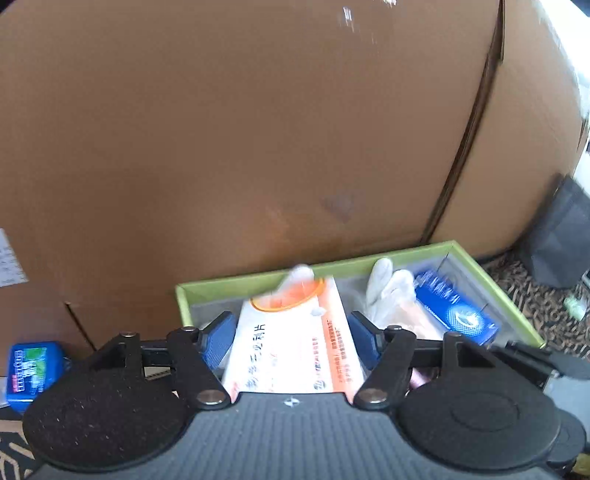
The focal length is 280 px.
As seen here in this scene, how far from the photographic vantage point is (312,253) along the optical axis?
0.608ft

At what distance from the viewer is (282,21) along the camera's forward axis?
8.7 centimetres

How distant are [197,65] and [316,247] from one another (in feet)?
0.43

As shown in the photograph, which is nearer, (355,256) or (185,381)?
(185,381)

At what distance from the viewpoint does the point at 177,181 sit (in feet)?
0.38

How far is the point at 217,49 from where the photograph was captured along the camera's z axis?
86 mm

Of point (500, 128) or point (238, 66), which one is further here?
point (500, 128)

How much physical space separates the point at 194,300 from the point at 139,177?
0.08 meters

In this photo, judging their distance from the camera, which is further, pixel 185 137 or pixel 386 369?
pixel 185 137

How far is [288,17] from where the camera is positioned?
0.09 m

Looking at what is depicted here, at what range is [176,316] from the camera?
16.6cm

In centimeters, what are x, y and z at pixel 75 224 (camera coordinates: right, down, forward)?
(-10.5, -1.3, 10.2)

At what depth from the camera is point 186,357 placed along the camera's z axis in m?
0.08

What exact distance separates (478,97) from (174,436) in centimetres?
26.0

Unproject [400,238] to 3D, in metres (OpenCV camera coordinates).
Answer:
(0.092, -0.012, 0.221)

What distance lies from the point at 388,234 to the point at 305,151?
0.358 ft

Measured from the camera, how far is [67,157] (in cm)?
8.3

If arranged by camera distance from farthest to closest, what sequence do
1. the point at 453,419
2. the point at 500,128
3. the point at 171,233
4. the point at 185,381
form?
the point at 500,128 > the point at 171,233 > the point at 185,381 > the point at 453,419

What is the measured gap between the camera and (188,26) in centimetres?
7.5

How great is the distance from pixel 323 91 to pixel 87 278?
0.16 m

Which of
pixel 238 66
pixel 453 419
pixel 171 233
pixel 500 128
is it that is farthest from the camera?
pixel 500 128

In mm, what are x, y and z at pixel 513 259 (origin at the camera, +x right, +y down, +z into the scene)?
(476, 15, 445)

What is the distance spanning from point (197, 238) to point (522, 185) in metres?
0.41
